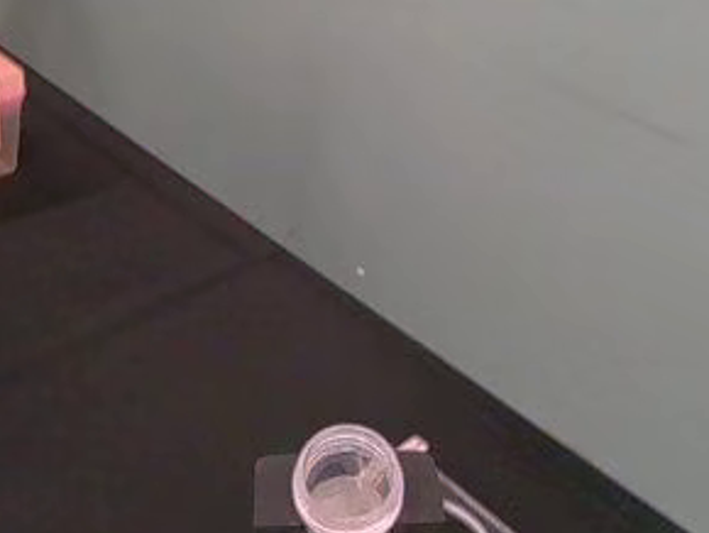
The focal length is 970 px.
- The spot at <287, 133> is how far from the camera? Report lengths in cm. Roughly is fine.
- Somewhere near 94 cm.
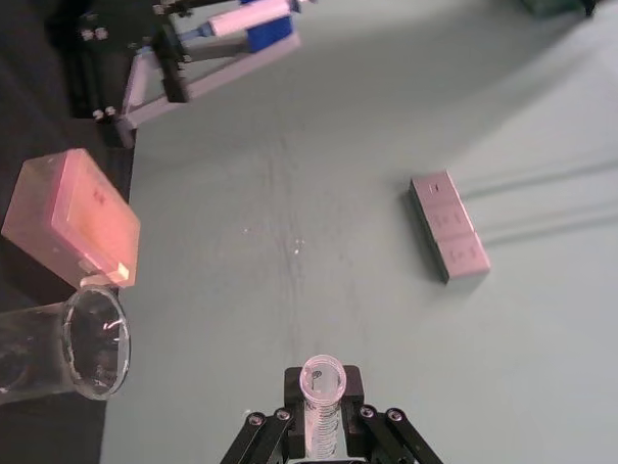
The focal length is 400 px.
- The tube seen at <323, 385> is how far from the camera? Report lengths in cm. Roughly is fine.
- Somewhere near 15 cm.
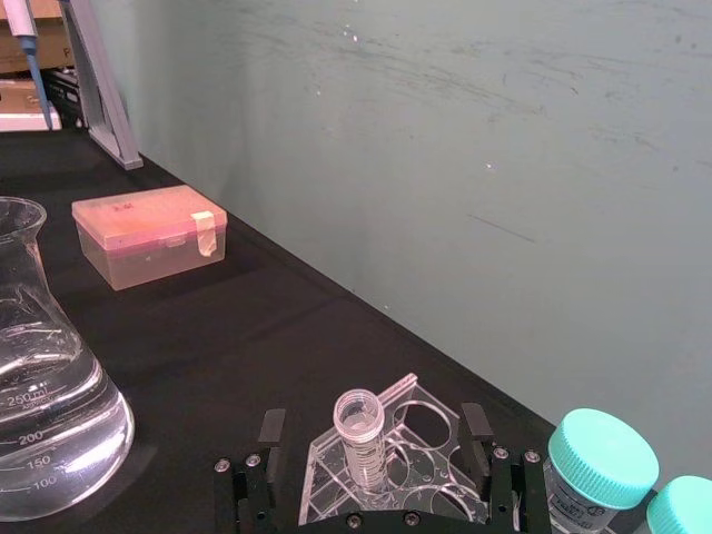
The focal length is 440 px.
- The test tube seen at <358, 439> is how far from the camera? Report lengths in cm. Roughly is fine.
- Somewhere near 16 cm.
